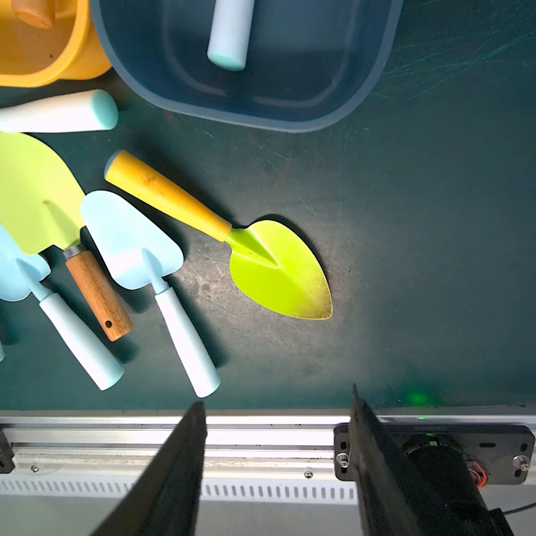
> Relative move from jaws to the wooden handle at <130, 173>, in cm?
left by 11.0 cm, then up by 3.8 cm, then forward by 16.0 cm
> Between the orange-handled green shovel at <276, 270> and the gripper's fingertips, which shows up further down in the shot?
the gripper's fingertips
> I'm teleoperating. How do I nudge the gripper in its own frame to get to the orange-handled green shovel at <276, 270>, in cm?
left by 0.2 cm, then down by 4.6 cm, then forward by 17.4 cm
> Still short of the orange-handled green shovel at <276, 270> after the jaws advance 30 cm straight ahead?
no
